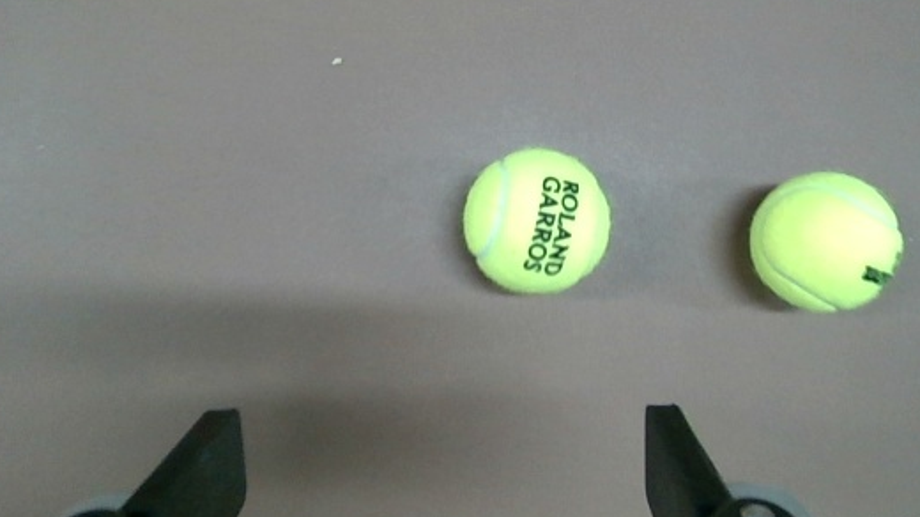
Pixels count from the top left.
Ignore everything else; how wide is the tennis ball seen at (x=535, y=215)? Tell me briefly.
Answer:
64 mm or so.
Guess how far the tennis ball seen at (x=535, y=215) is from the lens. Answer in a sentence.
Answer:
That's 301 mm.
